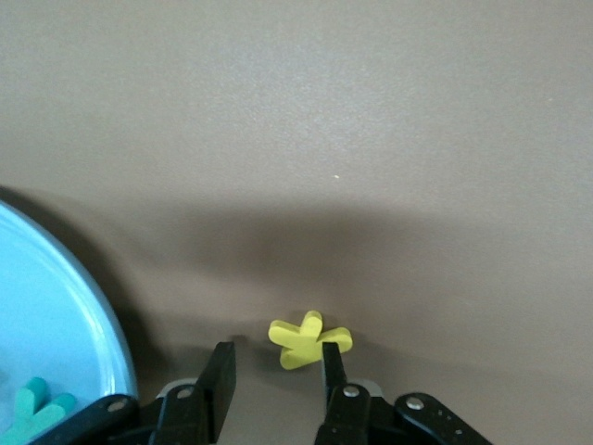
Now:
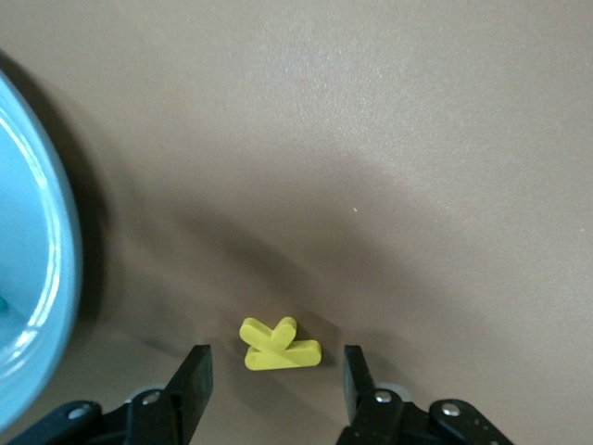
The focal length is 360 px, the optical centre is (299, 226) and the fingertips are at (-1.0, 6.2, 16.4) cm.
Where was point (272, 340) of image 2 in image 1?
[301, 336]
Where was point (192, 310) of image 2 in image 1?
[227, 322]
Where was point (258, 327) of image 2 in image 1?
[286, 327]
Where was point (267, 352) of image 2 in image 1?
[298, 349]
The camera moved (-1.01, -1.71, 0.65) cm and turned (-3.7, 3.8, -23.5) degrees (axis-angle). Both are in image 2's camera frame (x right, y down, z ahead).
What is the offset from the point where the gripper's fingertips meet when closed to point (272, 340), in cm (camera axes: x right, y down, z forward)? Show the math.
Match in image 1: (301, 336)
Lens distortion: small
With the camera's turn undone = (301, 336) rotated by (3.7, -3.8, 23.5) degrees = (239, 299)
Shift in y = 299 - 340 = -41 px
Pixels from centre = 299 - 226 = 73 px
Depth = (focal length · move down - pixels from centre · move ahead) / shift = (360 · (-1.71) - 73 · 0.65) / (-41) = (-615.6 - 47.45) / (-41) = -663.05 / (-41) = 16.2 cm
Right of the camera = (x - centre x) · depth / focal length = (272 - 299) · 16.2 / 360 = -1.2 cm
Down from the camera = (y - centre y) · depth / focal length = (340 - 226) · 16.2 / 360 = 5.1 cm
Offset = (right, down, depth) - fingertips = (-1.2, 5.1, 16.2) - (-1.0, 6.2, 16.4) = (-0.2, -1.1, -0.2) cm
Between the fingers? maybe
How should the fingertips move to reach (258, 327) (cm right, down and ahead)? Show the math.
Match in image 1: (286, 327)
Lens distortion: small
With the camera's turn undone = (286, 327) rotated by (3.7, -3.8, 23.5) degrees = (229, 285)
Shift in y = 285 - 327 = -42 px
Pixels from centre = 285 - 226 = 59 px
Depth = (focal length · move down - pixels from centre · move ahead) / shift = (360 · (-1.71) - 59 · 0.65) / (-42) = (-615.6 - 38.35) / (-42) = -653.95 / (-42) = 15.6 cm
Right of the camera = (x - centre x) · depth / focal length = (258 - 299) · 15.6 / 360 = -1.8 cm
Down from the camera = (y - centre y) · depth / focal length = (327 - 226) · 15.6 / 360 = 4.4 cm
Offset = (right, down, depth) - fingertips = (-1.8, 4.4, 15.6) - (-1.0, 6.2, 16.4) = (-0.8, -1.8, -0.8) cm
Between the fingers? no
